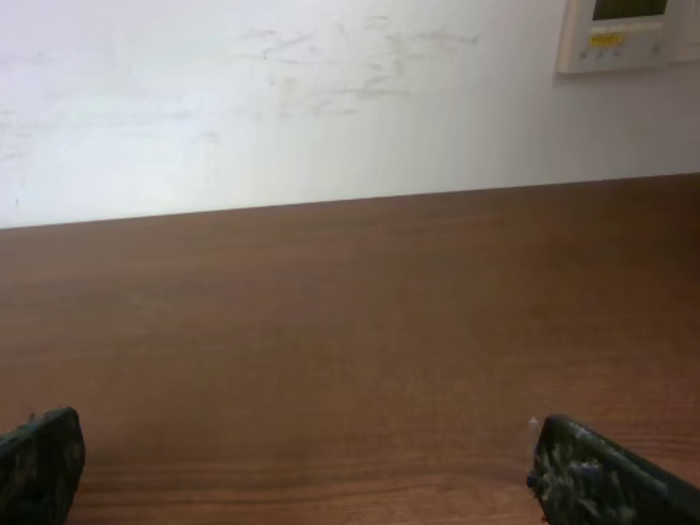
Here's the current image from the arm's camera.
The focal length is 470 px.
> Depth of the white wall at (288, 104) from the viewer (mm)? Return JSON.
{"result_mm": 558}
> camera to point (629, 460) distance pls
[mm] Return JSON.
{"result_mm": 75}
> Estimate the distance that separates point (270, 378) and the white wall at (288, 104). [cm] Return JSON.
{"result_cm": 34.7}
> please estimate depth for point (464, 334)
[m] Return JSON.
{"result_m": 0.383}
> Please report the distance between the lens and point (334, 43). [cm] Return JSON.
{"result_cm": 53.1}
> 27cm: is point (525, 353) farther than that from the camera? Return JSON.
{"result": true}
